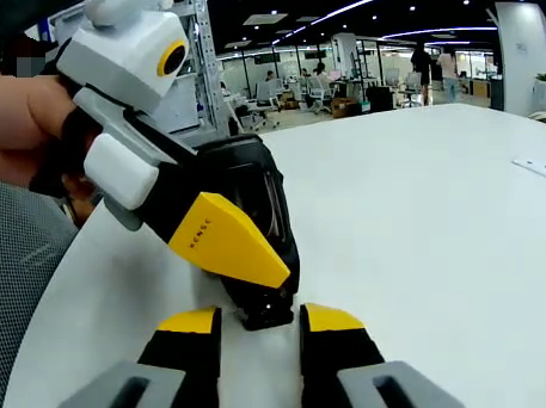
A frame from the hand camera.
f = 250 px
Which of pixel (200, 325) and pixel (466, 87) is at the greater distance from the camera? Answer in a sentence. Answer: Of pixel (200, 325) and pixel (466, 87), the more distant from the viewpoint is pixel (466, 87).
Estimate the distance between the camera and pixel (271, 230). No need to be exact. Answer in a sentence. Answer: The z-distance from the camera to pixel (271, 230) is 126 millimetres.
I need to know if pixel (384, 345) is closer than 60 millimetres to the camera. Answer: no
What distance separates pixel (151, 31) from the camera? No need to be exact. Answer in a sentence. Answer: Along the camera's viewing axis, pixel (151, 31) is 106 millimetres out.
For this image, determine the depth of pixel (293, 74). No need to be exact. Answer in a sentence. Answer: The camera is separated from pixel (293, 74) by 5206 millimetres.
